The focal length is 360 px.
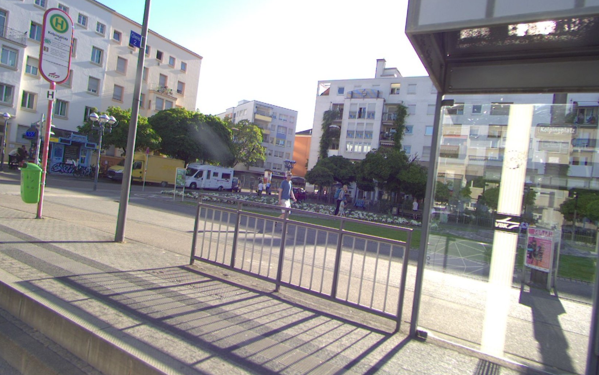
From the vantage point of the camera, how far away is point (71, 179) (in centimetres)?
2786

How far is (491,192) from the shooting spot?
2900 centimetres

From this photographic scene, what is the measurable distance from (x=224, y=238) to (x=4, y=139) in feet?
119

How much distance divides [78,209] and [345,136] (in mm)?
47889

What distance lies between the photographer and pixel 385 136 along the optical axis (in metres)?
55.0

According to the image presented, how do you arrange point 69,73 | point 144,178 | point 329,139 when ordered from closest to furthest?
point 69,73, point 144,178, point 329,139

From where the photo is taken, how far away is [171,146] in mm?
36392

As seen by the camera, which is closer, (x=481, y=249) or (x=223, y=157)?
(x=481, y=249)

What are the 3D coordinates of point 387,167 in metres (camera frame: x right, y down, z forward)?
(7.20, -1.58, 29.76)

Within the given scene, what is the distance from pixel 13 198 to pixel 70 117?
103 feet

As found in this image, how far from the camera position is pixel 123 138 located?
104 feet

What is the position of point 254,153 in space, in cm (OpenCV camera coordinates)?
(-909, -659, 7197)

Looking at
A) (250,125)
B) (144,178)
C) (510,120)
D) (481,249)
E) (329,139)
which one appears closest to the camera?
(510,120)

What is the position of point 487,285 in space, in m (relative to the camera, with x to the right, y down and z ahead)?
(3.85, 1.93, 7.52)

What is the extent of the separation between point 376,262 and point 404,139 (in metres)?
46.3

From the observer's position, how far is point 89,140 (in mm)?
30859

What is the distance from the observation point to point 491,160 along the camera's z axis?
51944 mm

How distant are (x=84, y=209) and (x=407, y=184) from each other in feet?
92.0

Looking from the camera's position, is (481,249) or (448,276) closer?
(448,276)

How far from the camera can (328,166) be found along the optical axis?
1623 inches

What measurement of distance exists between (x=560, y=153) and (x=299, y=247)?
6158 mm

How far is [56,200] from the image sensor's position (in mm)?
12378

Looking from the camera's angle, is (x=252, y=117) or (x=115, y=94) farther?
(x=252, y=117)
